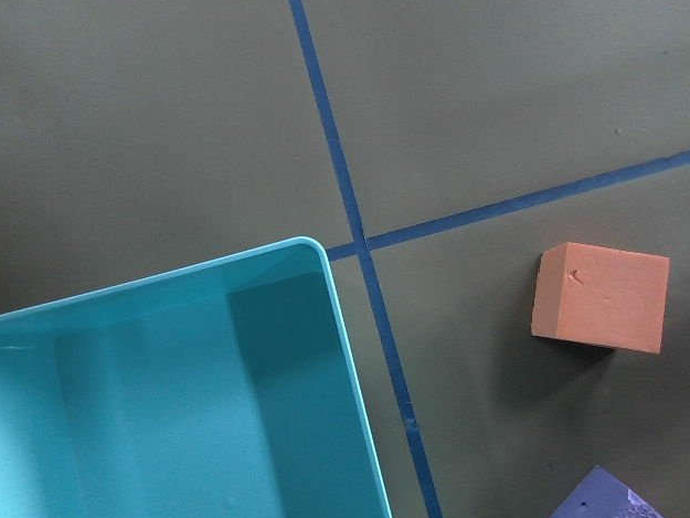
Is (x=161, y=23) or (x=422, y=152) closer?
(x=422, y=152)

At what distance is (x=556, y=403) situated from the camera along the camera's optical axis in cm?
37.2

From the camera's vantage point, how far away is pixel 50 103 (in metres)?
0.42

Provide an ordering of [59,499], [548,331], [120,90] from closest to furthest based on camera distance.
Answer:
1. [548,331]
2. [59,499]
3. [120,90]

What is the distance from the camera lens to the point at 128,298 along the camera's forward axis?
1.068 feet

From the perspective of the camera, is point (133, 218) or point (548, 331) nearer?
point (548, 331)

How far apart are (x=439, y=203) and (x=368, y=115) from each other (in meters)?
0.09

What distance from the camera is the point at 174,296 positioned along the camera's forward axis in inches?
14.13

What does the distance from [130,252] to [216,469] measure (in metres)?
0.18

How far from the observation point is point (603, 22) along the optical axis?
0.40m

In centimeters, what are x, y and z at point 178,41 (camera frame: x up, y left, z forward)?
(17.8, 13.6, 42.0)

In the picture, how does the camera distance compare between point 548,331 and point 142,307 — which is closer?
point 548,331

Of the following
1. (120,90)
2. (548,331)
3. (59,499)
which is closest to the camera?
(548,331)

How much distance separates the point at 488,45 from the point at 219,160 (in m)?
0.23

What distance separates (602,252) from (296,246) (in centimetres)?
19.1

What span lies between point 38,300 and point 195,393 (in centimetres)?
15.0

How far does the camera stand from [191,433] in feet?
1.27

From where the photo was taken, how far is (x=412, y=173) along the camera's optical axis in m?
0.40

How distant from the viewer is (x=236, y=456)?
0.38 meters

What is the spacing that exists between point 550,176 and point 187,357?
0.31 m

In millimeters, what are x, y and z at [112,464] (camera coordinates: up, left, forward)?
(-156, 177, 389)

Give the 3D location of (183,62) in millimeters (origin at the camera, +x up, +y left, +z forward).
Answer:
(160, 131, 418)

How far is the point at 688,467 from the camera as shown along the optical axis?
1.184 ft
